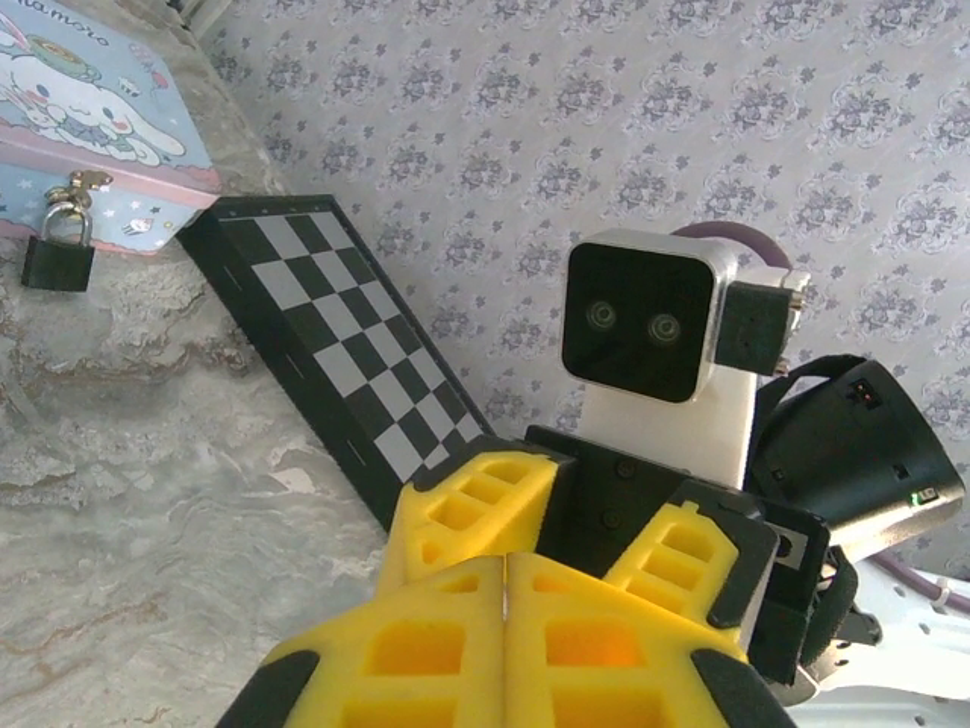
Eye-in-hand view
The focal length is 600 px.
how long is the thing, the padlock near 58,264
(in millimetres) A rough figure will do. approx. 51 millimetres
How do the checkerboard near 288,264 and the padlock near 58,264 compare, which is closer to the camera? the padlock
